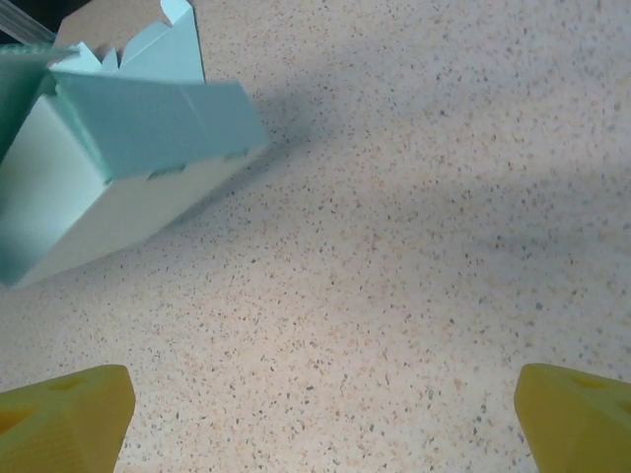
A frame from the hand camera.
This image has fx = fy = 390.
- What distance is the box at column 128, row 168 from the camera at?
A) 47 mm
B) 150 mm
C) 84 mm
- B) 150 mm
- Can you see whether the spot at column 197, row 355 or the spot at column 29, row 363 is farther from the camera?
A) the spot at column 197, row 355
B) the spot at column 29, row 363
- B) the spot at column 29, row 363
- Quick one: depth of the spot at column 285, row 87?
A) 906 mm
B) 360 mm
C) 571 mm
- B) 360 mm
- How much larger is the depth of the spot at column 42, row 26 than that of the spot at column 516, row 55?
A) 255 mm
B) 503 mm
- B) 503 mm
